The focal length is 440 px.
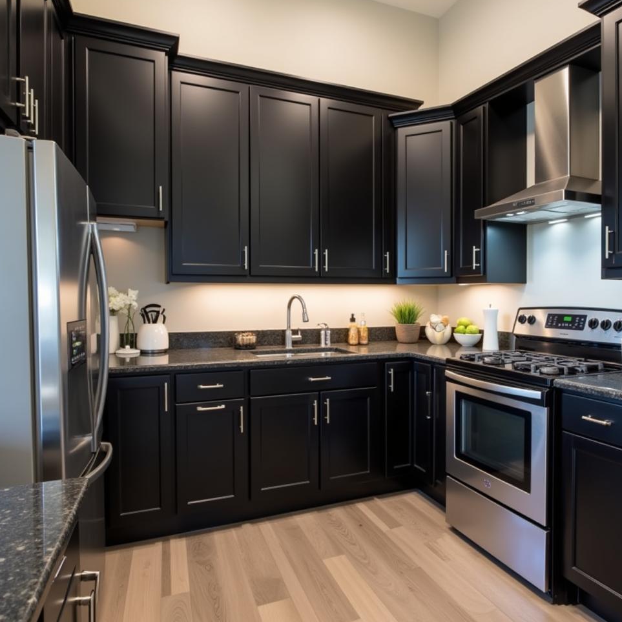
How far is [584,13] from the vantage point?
99.4 inches

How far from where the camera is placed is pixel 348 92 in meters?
3.07

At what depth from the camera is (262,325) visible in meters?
3.22

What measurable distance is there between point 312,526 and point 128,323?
5.50 ft

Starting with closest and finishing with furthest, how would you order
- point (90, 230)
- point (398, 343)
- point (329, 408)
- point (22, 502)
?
point (22, 502)
point (90, 230)
point (329, 408)
point (398, 343)

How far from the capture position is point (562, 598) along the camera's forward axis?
1.88 m

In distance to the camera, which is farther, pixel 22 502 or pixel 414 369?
pixel 414 369

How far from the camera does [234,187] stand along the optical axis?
2.81 meters

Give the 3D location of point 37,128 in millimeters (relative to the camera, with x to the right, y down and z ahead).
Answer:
(-1107, -741, 1809)

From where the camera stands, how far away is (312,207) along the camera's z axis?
3.02 metres

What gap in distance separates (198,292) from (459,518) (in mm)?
2123

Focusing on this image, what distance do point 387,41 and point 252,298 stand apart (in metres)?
2.39

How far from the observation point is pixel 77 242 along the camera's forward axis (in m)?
1.52

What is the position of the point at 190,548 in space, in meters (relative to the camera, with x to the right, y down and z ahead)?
(-0.63, 1.24, 2.32)

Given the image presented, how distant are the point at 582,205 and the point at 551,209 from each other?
150 millimetres

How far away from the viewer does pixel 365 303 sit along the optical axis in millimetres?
3537

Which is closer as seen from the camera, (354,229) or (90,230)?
(90,230)

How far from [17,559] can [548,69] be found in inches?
117

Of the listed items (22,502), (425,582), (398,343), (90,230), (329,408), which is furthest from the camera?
(398,343)

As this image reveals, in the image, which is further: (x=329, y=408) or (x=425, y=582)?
(x=329, y=408)

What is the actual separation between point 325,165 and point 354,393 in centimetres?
155

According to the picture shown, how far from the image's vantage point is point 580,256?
2.52 metres

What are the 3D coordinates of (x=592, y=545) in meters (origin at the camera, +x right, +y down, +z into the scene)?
(1.11, 0.93, 1.74)
